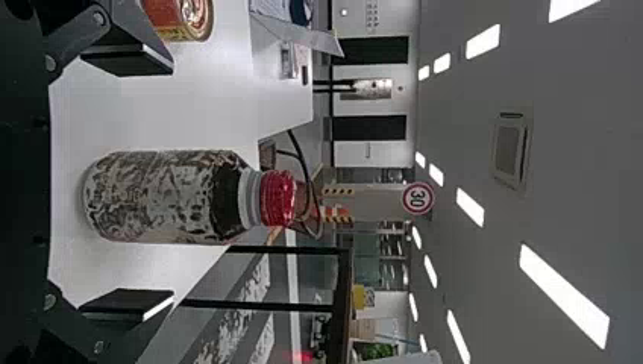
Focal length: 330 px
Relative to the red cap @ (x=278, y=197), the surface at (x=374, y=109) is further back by 7.74 metres.
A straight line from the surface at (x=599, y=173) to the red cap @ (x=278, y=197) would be 2.87 metres long.
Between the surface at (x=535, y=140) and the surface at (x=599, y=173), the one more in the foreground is the surface at (x=599, y=173).
